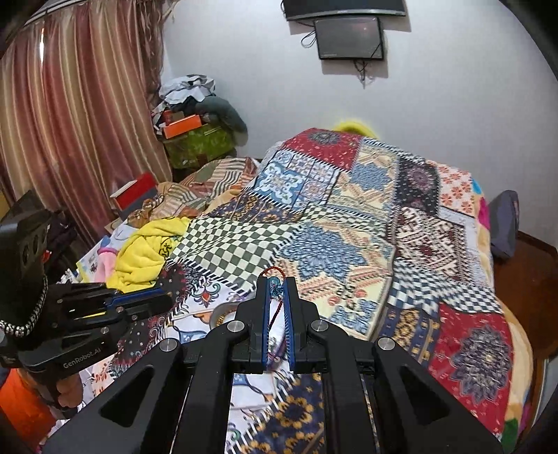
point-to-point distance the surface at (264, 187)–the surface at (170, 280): 1 foot
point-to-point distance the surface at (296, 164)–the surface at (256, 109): 4 feet
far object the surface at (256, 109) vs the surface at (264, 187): The surface at (256, 109)
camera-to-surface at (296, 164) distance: 2 feet
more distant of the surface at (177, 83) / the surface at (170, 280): The surface at (177, 83)
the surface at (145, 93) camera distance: 5 feet
